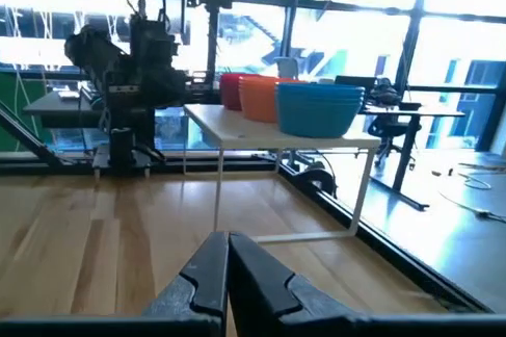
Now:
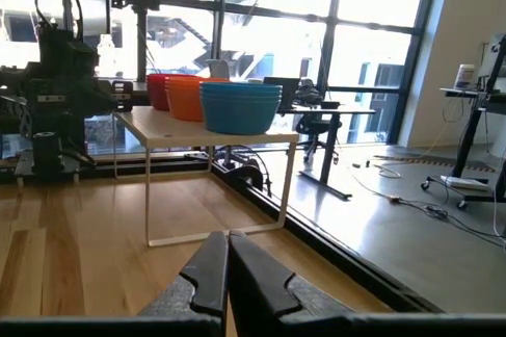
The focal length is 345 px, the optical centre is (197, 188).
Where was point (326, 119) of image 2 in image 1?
[404, 121]
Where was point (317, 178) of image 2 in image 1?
[389, 184]
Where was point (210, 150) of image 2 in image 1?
[278, 151]
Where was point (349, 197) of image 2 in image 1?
[426, 207]
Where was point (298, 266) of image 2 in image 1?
[370, 279]
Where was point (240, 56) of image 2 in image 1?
[310, 53]
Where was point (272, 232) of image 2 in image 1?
[342, 240]
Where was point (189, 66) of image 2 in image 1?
[256, 63]
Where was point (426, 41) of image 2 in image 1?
out of view
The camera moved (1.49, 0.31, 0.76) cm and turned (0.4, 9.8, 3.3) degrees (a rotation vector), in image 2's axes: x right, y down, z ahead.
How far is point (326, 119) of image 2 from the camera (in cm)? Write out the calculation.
Match in image 1: (404, 121)
Lens distortion: small
Corrected for the turn = (404, 121) rotated by (-0.4, -9.8, -3.3) degrees = (327, 119)
Parallax in x = 327 - 326 = 1 px, too small to triangulate
Depth: about 334.4 cm
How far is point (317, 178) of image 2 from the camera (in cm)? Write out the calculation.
Match in image 1: (389, 184)
Lens distortion: small
Corrected for the turn = (389, 184) rotated by (-0.4, -9.8, -3.3) degrees = (317, 178)
Parallax in x = 317 - 317 = 0 px, too small to triangulate
Depth: about 328.3 cm
